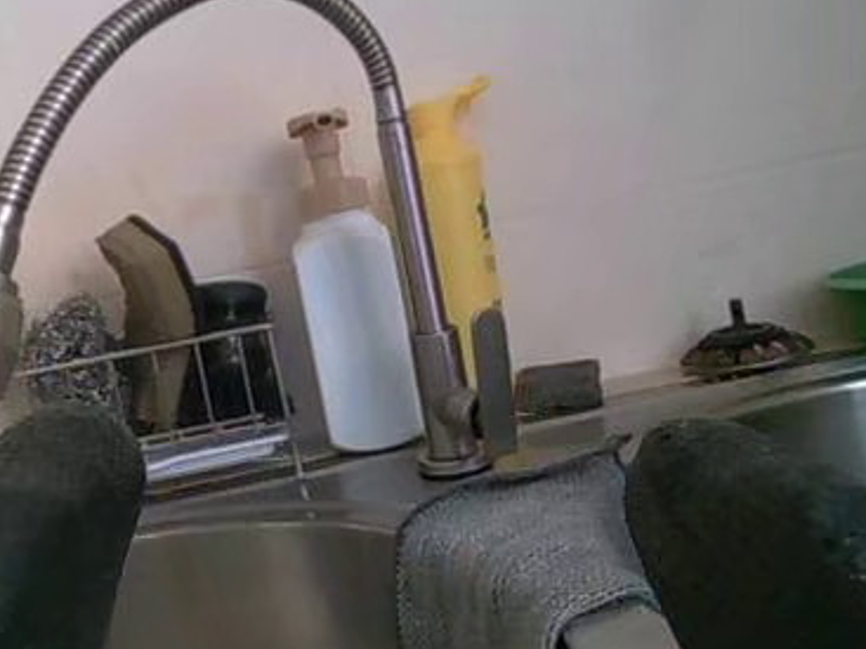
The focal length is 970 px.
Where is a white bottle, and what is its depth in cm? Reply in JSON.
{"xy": [345, 248], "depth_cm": 54.1}
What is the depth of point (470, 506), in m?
0.439
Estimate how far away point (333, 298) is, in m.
0.545
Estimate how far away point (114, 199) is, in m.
0.591
